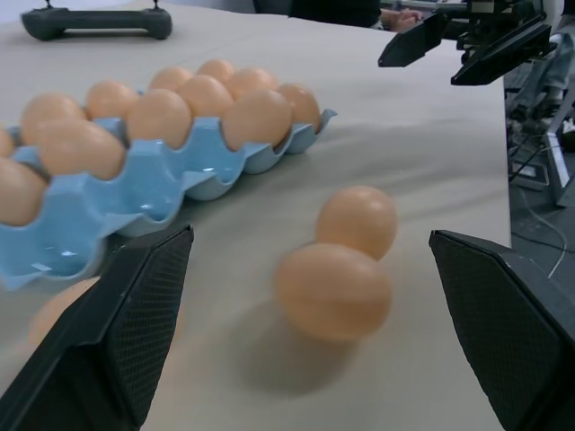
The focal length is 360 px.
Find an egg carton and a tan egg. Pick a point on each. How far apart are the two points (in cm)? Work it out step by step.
Egg carton: pixel (55, 251), depth: about 17.6 cm
Tan egg: pixel (160, 116), depth: about 23.1 cm
Gap across the image: about 9.0 cm
Depth gap = 23.1 - 17.6 = 5.5 cm
Total distance = sqrt(gap across the image^2 + depth gap^2) = sqrt(9.0^2 + 5.5^2) = 10.5 cm
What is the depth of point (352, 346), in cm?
15.1
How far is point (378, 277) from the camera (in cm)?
14.7
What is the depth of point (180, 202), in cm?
19.5
